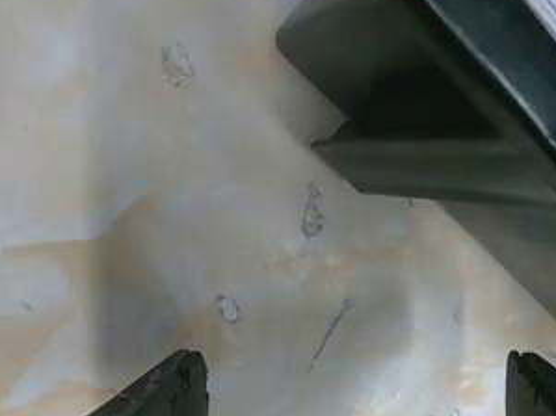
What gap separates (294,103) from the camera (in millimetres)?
159

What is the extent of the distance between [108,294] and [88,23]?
4.9 centimetres

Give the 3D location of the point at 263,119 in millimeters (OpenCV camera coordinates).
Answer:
(-2, -17, 158)

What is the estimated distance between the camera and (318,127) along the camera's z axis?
161 millimetres

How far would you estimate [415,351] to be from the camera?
0.17 meters

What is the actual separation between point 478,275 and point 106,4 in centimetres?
9.3

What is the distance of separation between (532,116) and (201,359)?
0.08 meters

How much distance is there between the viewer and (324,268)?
16.3 cm

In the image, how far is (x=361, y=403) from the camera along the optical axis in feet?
0.55

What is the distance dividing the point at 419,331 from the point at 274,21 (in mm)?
70

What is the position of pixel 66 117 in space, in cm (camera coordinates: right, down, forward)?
(-3.7, -1.6, 14.8)

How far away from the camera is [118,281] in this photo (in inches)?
5.97

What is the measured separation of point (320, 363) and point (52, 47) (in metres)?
0.08

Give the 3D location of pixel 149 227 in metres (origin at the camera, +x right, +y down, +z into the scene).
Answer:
(-0.024, 0.004, 0.153)

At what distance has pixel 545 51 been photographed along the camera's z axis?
0.09m

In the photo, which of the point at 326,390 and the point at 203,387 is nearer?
the point at 203,387

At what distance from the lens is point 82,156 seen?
0.15 metres

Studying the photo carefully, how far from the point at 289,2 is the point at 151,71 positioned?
1.17 inches

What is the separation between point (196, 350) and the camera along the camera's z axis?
0.513 ft
